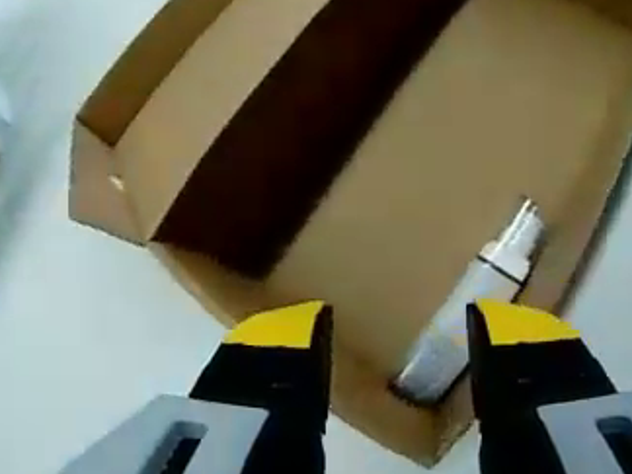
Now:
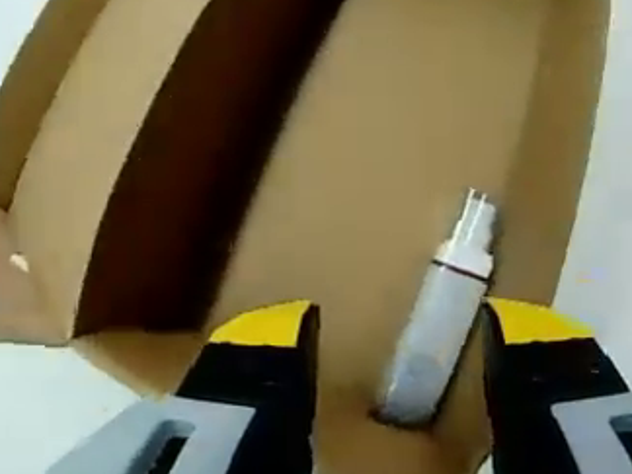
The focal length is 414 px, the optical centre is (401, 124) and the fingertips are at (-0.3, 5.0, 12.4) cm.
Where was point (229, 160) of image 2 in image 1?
[319, 145]
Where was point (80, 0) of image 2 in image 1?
out of view
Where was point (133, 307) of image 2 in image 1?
[211, 242]
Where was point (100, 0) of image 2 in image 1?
out of view
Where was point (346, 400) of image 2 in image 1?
[373, 371]
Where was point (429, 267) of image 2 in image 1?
[473, 261]
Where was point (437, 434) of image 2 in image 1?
[444, 412]
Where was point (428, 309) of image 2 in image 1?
[463, 298]
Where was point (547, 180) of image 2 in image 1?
[588, 196]
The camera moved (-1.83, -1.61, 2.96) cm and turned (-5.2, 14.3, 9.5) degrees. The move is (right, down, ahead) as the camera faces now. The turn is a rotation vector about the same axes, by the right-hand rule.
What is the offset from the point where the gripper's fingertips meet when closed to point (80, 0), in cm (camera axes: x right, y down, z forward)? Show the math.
Same point in image 1: out of view, so can't triangulate
Depth by eye ≈ 20.3 cm
Right of the camera ≈ -21.3 cm
Down from the camera ≈ -8.2 cm
Offset = (right, down, depth) − fingertips = (-21.3, -8.2, 20.3) − (-0.3, 5.0, 12.4) = (-21.0, -13.2, 7.9) cm
Between the fingers? no
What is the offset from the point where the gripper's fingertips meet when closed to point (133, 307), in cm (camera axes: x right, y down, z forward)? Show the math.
Same point in image 1: (211, 242)
Lens distortion: too large to triangulate
Depth by eye ≈ 13.6 cm
Right of the camera ≈ -11.4 cm
Down from the camera ≈ 7.8 cm
Offset = (right, down, depth) − fingertips = (-11.4, 7.8, 13.6) − (-0.3, 5.0, 12.4) = (-11.1, 2.8, 1.2) cm
Between the fingers? no
